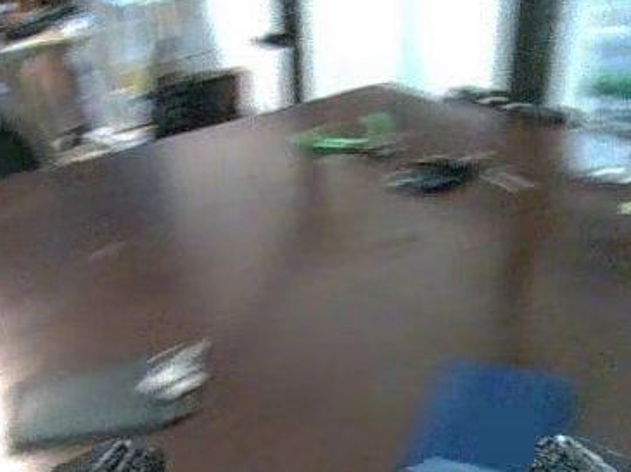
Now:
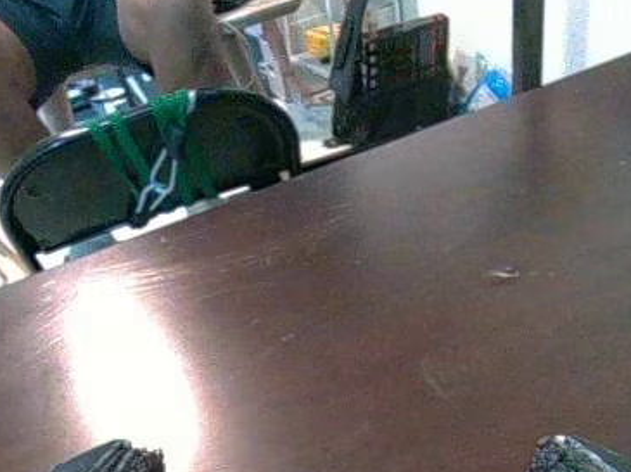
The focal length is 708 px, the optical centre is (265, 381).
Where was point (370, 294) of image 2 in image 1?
[26, 260]
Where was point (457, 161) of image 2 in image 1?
[134, 174]
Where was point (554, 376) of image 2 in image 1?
[119, 309]
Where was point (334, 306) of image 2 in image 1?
out of view
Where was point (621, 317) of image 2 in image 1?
[181, 276]
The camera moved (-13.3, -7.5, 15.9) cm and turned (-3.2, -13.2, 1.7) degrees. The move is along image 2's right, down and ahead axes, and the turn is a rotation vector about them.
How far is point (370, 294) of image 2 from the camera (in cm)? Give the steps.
Match in image 1: (26, 260)
Lens distortion: small
Without the rotation = (26, 260) rotated by (3.2, 13.2, -1.7) degrees = (192, 230)
Disparity in x = 192 - 370 = -178 px
Pixels from centre = 192 - 265 = -73 px
Depth = (focal length * move right - pixels from centre * move ahead) / disparity = (708 * (-13.3) - (-73) * 15.9) / (-178) = (-9416.4 - (-1160.7)) / (-178) = -8255.7 / (-178) = 46.4 cm
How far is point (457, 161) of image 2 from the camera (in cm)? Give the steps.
Match in image 1: (134, 174)
Lens distortion: small
Without the rotation = (134, 174) rotated by (3.2, 13.2, -1.7) degrees = (291, 136)
Disparity in x = 291 - 457 = -166 px
Pixels from centre = 291 - 265 = 26 px
Depth = (focal length * move right - pixels from centre * move ahead) / disparity = (708 * (-13.3) - 26 * 15.9) / (-166) = (-9416.4 - 413.4) / (-166) = -9829.8 / (-166) = 59.2 cm
